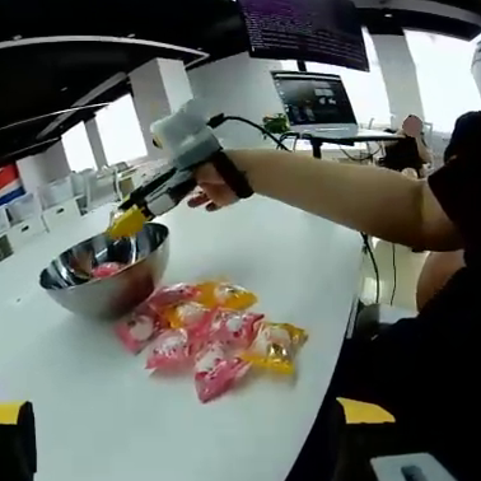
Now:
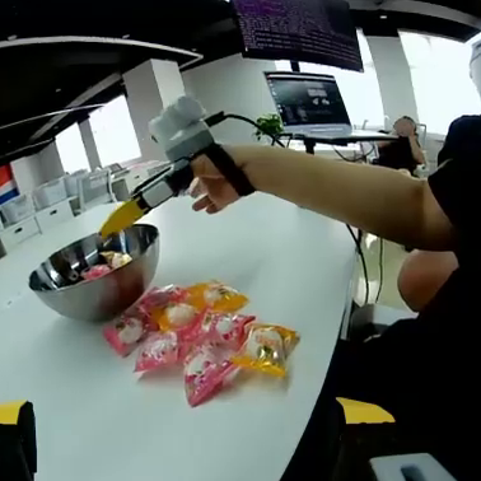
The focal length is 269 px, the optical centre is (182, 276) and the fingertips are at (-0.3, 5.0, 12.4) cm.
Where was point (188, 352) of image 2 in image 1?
[199, 349]
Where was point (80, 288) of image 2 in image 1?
[91, 286]
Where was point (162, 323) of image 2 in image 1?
[172, 321]
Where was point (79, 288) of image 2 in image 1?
[89, 286]
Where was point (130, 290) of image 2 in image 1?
[140, 288]
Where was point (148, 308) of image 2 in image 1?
[158, 306]
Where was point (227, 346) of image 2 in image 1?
[236, 344]
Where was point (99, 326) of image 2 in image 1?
[110, 323]
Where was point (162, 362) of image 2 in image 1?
[173, 359]
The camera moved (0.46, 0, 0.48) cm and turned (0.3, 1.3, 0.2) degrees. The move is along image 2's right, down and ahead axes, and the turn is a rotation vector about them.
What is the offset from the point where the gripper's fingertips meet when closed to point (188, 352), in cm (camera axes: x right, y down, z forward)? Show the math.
In image 1: (199, 349)
Lens distortion: small
Corrected for the turn = (199, 349) rotated by (-0.3, -1.3, -0.2) degrees = (193, 350)
Parallax in x = 193 - 188 = 5 px, too small to triangulate
Depth by eye ≈ 25.3 cm
Right of the camera ≈ 0.6 cm
Down from the camera ≈ 7.3 cm
Offset = (right, down, depth) - fingertips = (0.6, 7.3, 25.3) - (-0.3, 5.0, 12.4) = (0.9, 2.3, 12.9) cm
Between the fingers? no
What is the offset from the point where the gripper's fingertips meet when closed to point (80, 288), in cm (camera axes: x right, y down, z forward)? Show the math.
In image 1: (91, 286)
Lens distortion: small
Corrected for the turn = (91, 286) rotated by (-0.3, -1.3, -0.2) degrees = (84, 288)
Parallax in x = 84 - 80 = 4 px, too small to triangulate
Depth by eye ≈ 27.8 cm
Right of the camera ≈ -11.1 cm
Down from the camera ≈ 1.2 cm
Offset = (right, down, depth) - fingertips = (-11.1, 1.2, 27.8) - (-0.3, 5.0, 12.4) = (-10.8, -3.8, 15.4) cm
Between the fingers? no
